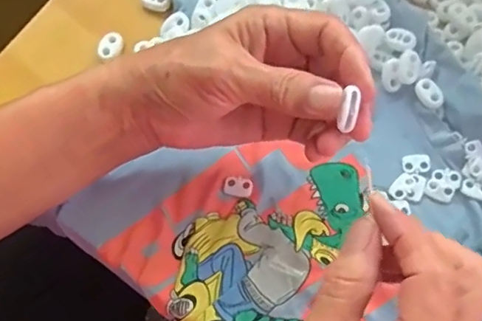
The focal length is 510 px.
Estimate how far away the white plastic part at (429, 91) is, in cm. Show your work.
Edges: (418, 80), (440, 107)
True size: about 2.4 cm
Size in pixels = sqrt((440 - 418)^2 + (107 - 80)^2) = 35 px
Depth = focal length * true size / size in pixels = 510 * 2.4 / 35 = 35.0 cm
